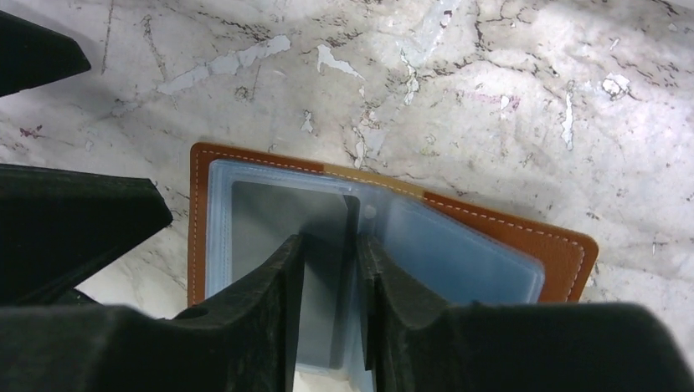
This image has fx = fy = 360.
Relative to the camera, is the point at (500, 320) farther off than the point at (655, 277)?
no
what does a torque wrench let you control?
how tightly a fastener is turned
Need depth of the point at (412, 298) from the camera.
0.082 m
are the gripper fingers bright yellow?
no, they're black
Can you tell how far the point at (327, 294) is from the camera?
0.157 m
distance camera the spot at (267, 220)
0.151 m
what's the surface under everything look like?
pale, mottled and scuffed, a bit like worn marble
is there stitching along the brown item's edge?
Yes, a line of light stitching runs along its edge.
